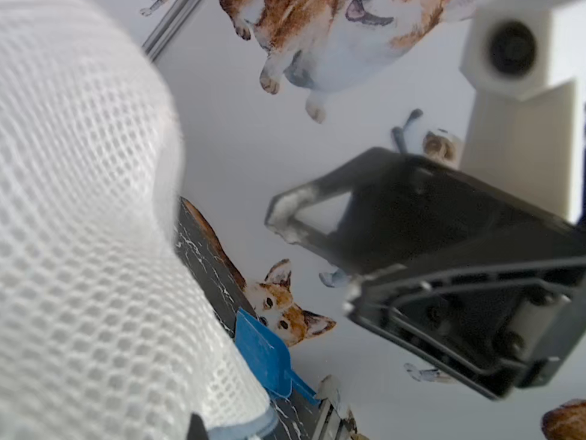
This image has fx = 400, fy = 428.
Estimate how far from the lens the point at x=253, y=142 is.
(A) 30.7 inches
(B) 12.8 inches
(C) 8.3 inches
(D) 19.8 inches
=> A
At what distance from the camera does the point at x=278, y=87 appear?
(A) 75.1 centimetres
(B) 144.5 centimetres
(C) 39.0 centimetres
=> A
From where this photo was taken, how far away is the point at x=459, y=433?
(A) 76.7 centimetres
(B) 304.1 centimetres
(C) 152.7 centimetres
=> A
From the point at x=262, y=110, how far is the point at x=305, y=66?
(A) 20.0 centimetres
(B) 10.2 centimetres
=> B
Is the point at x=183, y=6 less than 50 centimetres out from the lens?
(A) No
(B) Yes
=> A
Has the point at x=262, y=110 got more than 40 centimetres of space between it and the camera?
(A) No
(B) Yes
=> B
